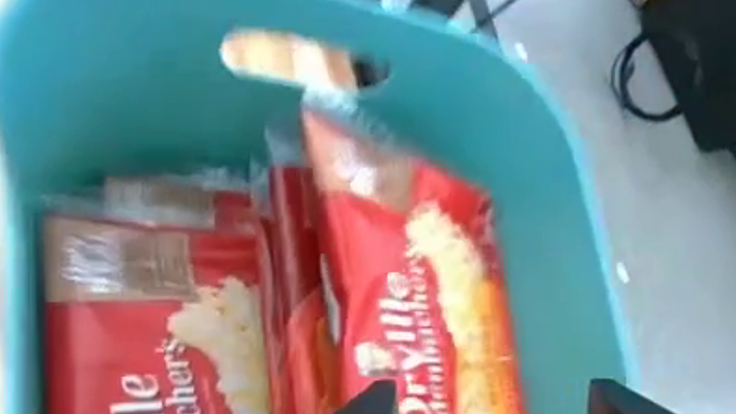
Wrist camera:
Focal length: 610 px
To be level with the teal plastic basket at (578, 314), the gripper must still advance 117 mm.
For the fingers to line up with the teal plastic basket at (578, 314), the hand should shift 39 mm to the right.
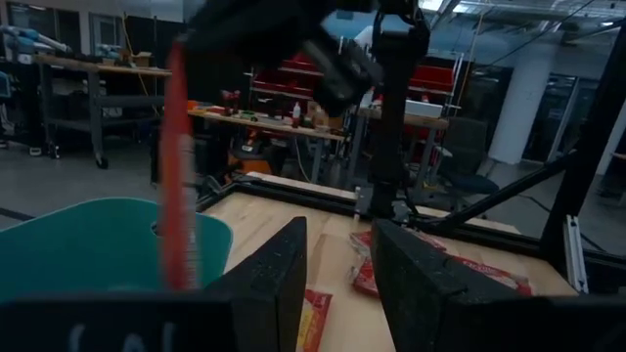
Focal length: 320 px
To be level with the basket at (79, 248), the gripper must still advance 209 mm.
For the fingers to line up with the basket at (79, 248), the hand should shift 277 mm to the left.
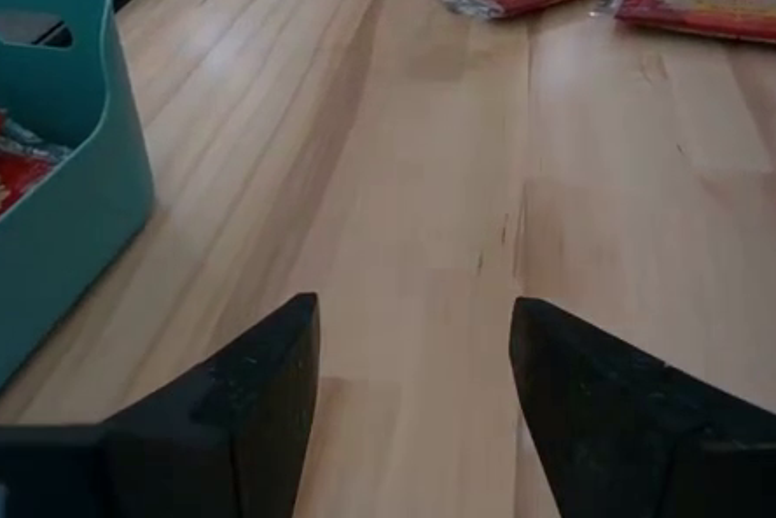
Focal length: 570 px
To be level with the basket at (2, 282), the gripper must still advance 105 mm.
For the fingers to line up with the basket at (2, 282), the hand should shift 158 mm to the left.
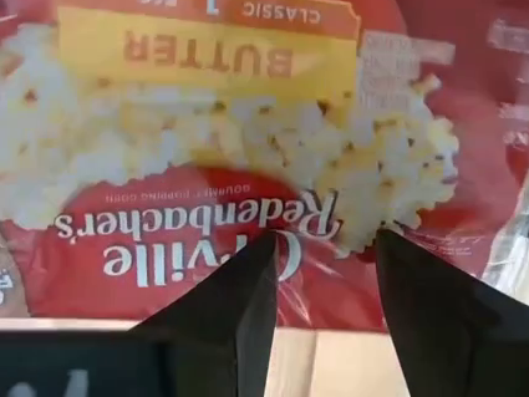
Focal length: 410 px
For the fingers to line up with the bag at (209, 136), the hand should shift 31 mm to the left.
